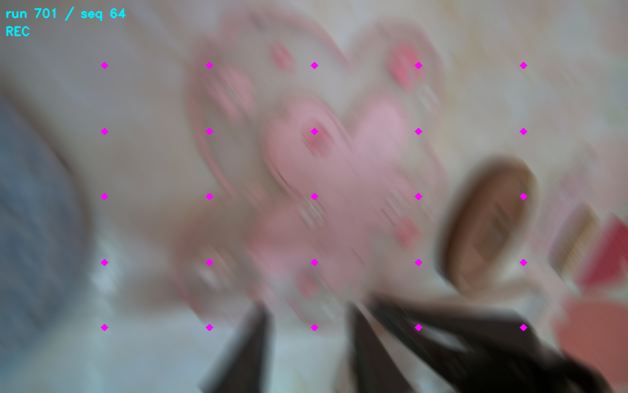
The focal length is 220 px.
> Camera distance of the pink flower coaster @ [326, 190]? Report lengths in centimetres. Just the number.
10.5
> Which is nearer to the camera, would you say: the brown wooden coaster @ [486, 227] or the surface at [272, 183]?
surface at [272, 183]
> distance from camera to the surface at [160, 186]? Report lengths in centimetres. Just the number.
7.4
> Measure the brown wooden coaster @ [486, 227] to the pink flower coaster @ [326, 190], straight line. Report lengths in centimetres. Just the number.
15.8
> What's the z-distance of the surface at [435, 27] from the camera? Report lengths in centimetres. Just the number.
10.7
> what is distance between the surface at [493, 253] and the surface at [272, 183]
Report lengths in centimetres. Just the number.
22.3
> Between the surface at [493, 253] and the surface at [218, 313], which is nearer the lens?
surface at [218, 313]
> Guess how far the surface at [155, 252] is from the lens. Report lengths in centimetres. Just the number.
7.9
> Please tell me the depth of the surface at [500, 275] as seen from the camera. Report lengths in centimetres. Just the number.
25.3
